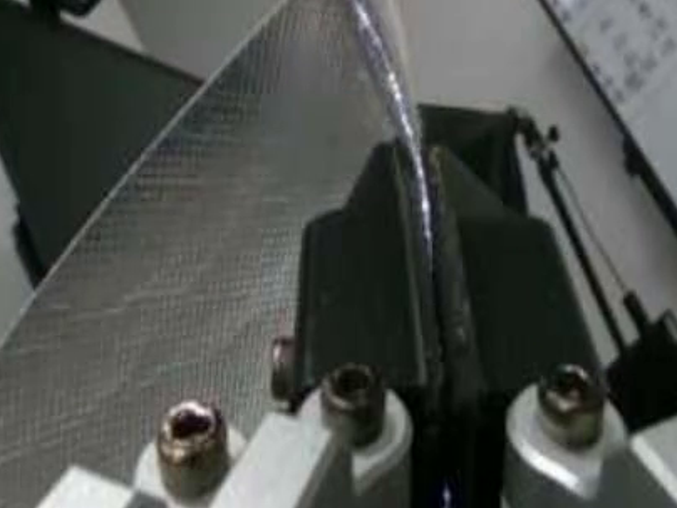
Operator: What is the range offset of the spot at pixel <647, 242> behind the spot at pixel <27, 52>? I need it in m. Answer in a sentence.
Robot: Relative to the spot at pixel <27, 52>, the spot at pixel <647, 242> is further back by 1.61 metres.
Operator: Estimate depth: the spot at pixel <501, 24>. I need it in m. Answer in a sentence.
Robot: The camera depth at the spot at pixel <501, 24> is 2.72 metres.
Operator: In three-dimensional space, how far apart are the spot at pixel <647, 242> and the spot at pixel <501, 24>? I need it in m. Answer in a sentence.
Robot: The spot at pixel <501, 24> lies at a distance from the spot at pixel <647, 242> of about 0.71 metres.
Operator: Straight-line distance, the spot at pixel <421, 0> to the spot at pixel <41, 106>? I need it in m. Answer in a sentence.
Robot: The 3D distance between the spot at pixel <421, 0> and the spot at pixel <41, 106> comes to 2.02 metres.
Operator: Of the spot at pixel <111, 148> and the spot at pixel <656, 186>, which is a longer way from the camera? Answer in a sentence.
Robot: Measured from the camera, the farther of the spot at pixel <111, 148> and the spot at pixel <656, 186> is the spot at pixel <656, 186>.
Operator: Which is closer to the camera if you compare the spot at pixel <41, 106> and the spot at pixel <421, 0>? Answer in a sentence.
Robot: Between the spot at pixel <41, 106> and the spot at pixel <421, 0>, the one closer to the camera is the spot at pixel <41, 106>.
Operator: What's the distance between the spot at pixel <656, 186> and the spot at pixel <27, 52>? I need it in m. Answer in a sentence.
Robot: In the real scene, the spot at pixel <656, 186> and the spot at pixel <27, 52> are separated by 1.92 metres, point to point.
